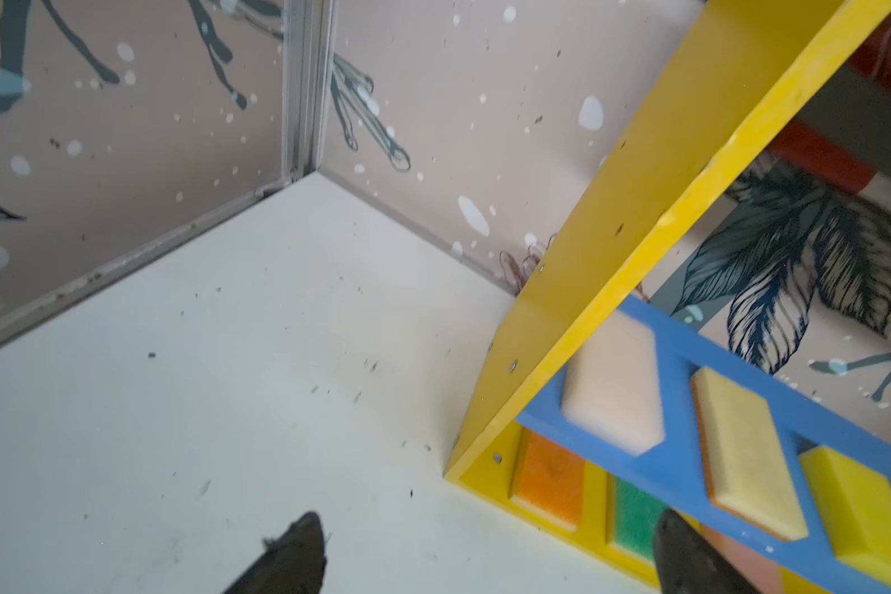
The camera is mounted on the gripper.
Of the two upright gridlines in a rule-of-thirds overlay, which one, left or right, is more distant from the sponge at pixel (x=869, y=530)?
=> Left
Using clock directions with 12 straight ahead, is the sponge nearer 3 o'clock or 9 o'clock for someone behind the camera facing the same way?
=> 3 o'clock
